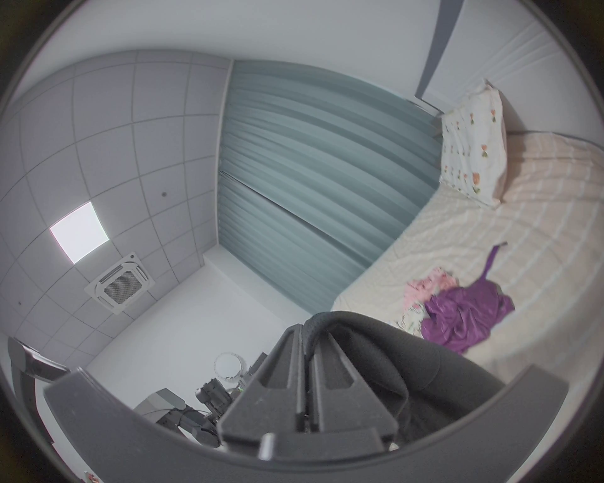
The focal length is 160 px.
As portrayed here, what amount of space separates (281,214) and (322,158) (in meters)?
0.92

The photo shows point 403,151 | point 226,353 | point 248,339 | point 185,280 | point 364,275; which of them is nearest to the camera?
point 403,151

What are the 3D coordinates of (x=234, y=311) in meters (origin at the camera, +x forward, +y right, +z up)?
(2.943, -1.318, -1.368)

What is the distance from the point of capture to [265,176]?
77.11 inches

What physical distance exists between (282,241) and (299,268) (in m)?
0.51

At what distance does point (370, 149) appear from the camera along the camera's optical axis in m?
1.26

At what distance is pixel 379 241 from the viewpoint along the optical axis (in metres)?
1.64

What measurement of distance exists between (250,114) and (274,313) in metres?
3.11

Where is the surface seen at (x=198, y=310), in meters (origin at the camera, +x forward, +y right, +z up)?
(2.720, -2.015, -1.333)

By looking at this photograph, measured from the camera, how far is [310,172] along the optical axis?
5.405 feet

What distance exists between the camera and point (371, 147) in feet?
4.10

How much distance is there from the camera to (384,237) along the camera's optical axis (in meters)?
1.59

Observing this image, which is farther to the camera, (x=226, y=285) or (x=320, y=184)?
(x=226, y=285)

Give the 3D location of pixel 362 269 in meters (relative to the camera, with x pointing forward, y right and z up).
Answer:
(1.928, 0.762, -0.347)

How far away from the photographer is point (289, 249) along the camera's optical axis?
2409mm

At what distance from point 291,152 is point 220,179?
144.4 cm

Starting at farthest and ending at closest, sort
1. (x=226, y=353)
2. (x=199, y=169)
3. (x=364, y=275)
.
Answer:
(x=226, y=353) → (x=199, y=169) → (x=364, y=275)

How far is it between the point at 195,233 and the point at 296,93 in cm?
272.4

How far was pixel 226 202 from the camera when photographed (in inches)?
103.16

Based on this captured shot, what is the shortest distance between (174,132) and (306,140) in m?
1.55

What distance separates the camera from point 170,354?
79.22 inches

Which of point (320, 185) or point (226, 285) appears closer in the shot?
point (320, 185)
